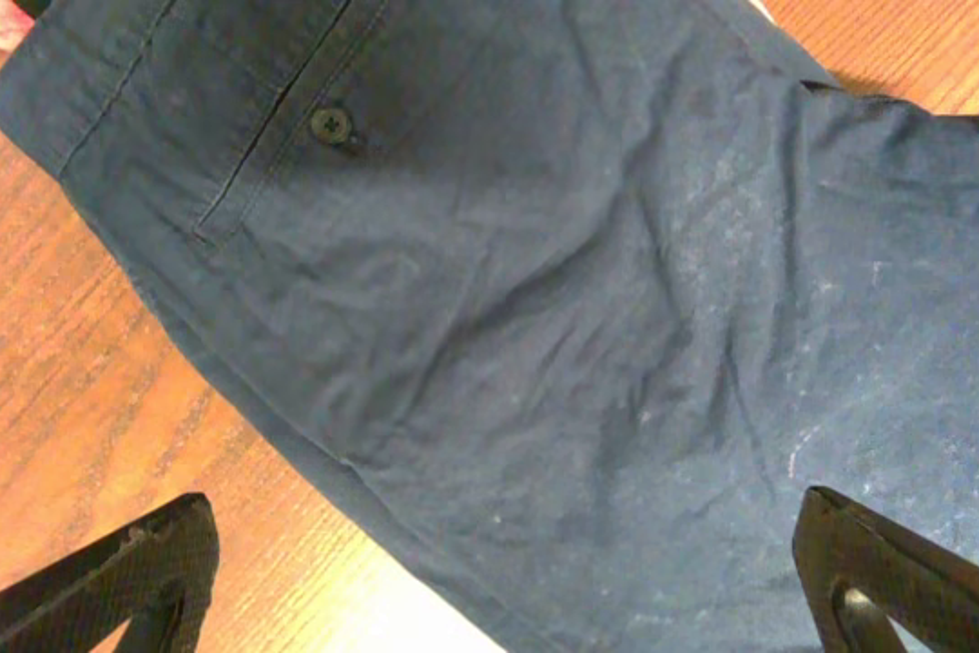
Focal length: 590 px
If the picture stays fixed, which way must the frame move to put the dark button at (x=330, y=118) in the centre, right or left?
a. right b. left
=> b. left
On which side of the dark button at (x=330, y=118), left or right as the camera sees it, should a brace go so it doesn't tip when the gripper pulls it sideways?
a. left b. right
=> b. right
